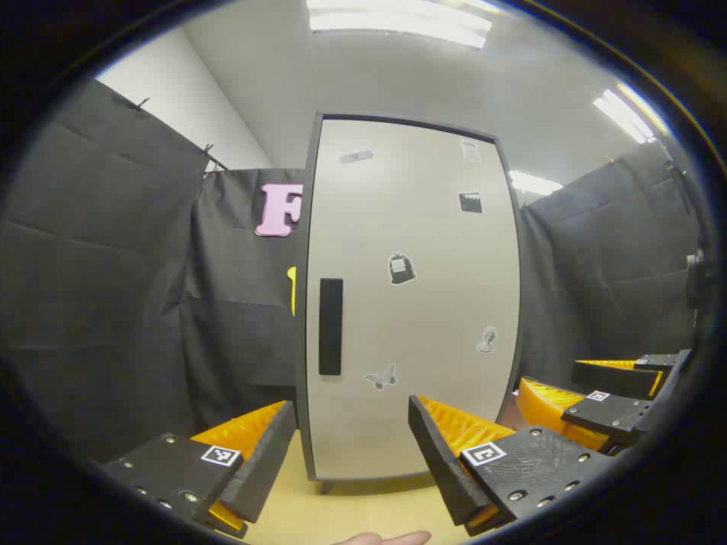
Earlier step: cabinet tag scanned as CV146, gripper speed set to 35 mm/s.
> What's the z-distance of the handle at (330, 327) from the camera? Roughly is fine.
337 millimetres.
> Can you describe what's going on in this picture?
A pale cabinet with a dark frame and a black handle stands upright on a light wooden-looking surface, with several grey stickers on its front. Black gripper jaws with orange inner pads reach in from the lower edge, and part of a person's hand shows at the bottom. Black cloth hangs around the area, with a pink letter F on it to the left.
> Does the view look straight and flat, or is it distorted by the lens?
It is distorted, with a fisheye-style curve and dark rounded edges.
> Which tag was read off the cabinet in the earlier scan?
CV146
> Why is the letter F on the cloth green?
The letter F is actually pink, not green.
